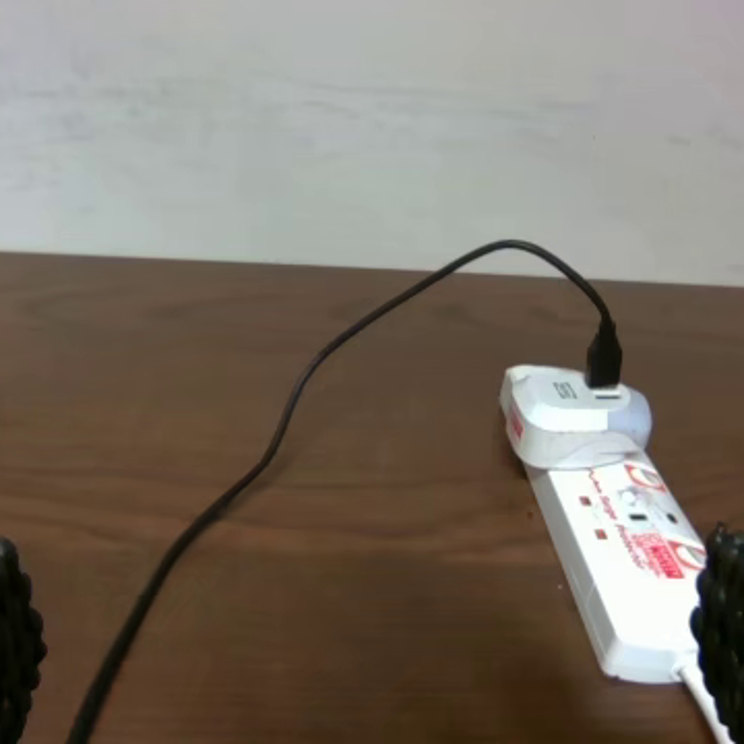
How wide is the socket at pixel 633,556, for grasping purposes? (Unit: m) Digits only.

0.064

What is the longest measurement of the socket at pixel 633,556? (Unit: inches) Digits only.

4.2

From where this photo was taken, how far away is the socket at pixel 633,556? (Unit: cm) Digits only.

29.4

